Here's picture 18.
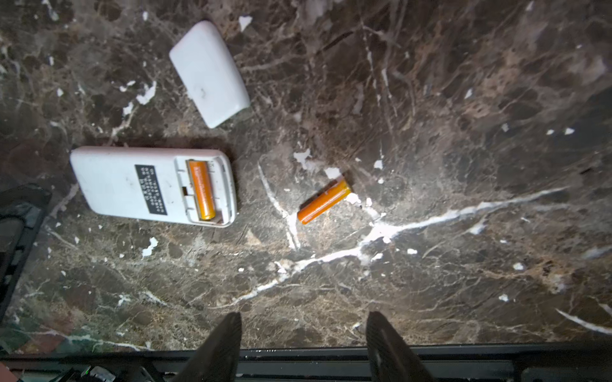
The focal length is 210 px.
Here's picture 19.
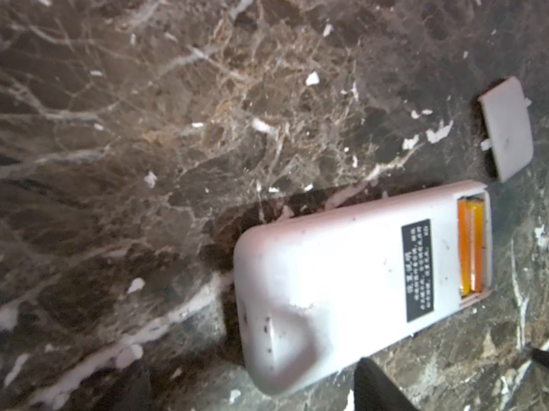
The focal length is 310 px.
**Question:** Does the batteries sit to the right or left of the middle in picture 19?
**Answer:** Right

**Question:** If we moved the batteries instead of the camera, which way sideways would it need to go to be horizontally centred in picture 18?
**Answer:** Right

